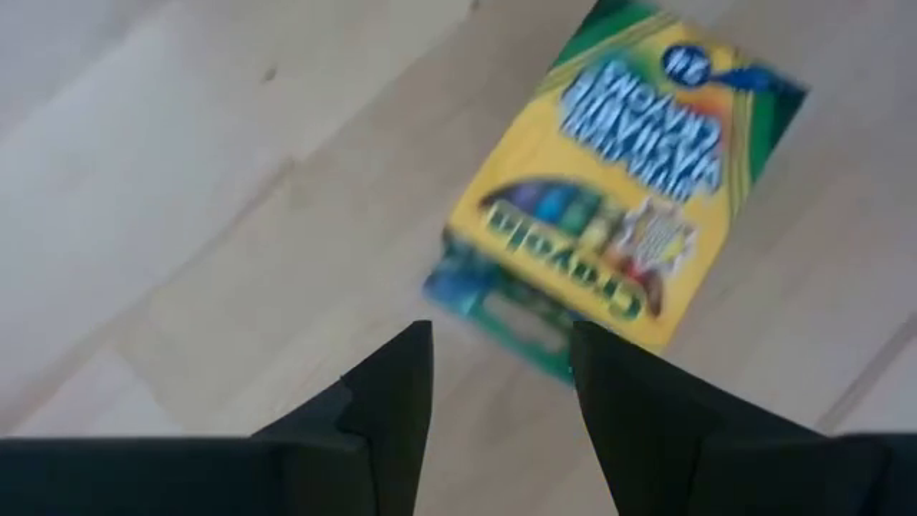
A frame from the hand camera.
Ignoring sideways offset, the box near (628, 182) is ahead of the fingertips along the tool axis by 45 mm.
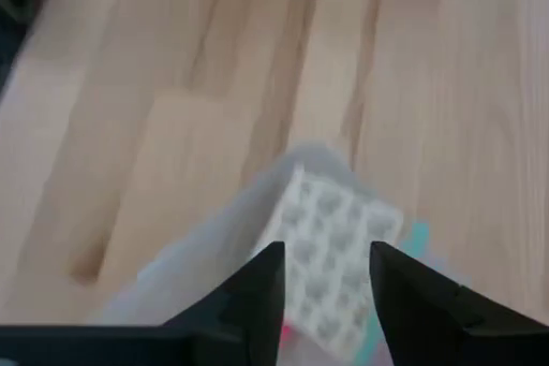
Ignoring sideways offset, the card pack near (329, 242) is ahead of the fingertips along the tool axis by 65 mm.
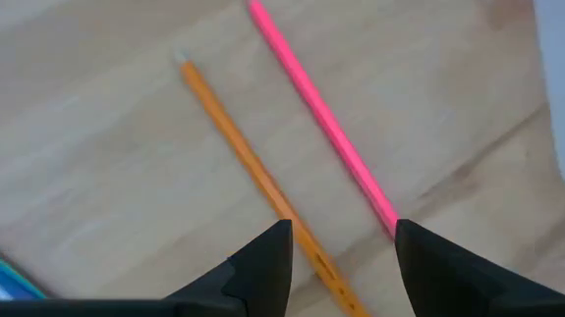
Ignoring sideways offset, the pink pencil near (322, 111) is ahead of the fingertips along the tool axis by 56 mm.
